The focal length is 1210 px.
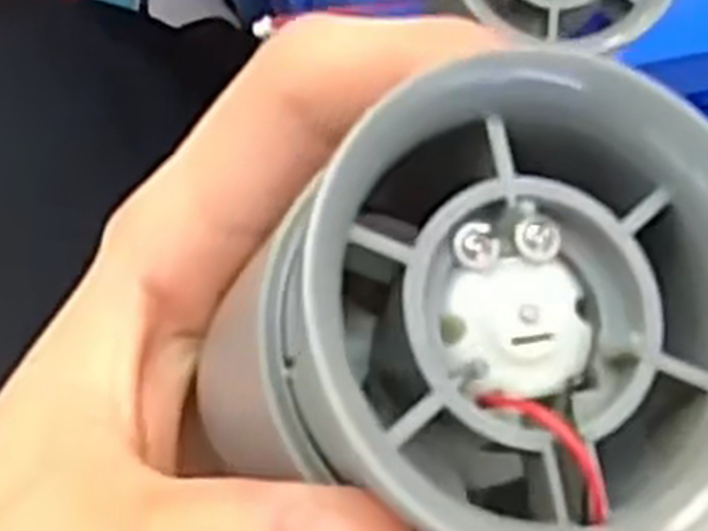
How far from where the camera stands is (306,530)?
134 mm

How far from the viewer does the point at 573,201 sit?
141 mm

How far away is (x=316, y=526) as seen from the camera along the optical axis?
0.134 m

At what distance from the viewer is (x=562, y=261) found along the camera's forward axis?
0.144 m

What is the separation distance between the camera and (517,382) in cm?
13.9

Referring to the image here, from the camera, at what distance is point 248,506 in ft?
0.451
